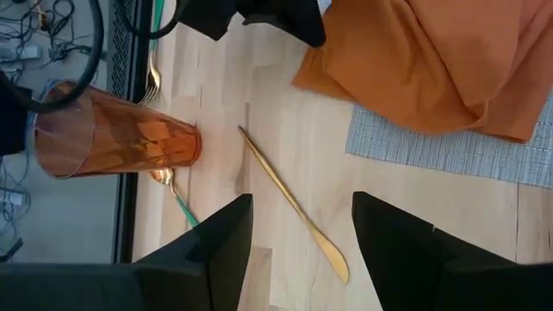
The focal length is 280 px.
Tell me the distance between the camera and the translucent orange faceted cup @ (113, 140). Measure in inches. Roughly is fine.
10
Edge to edge, how wide is the translucent orange faceted cup @ (113, 140) (inches)? Roughly is fine.
3
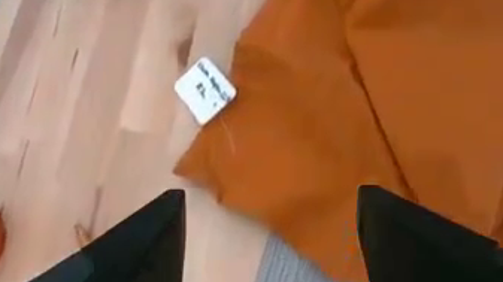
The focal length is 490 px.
Tell me the distance between the camera and the small white tag @ (205, 90). Measure in inches. Roughly is fine.
14
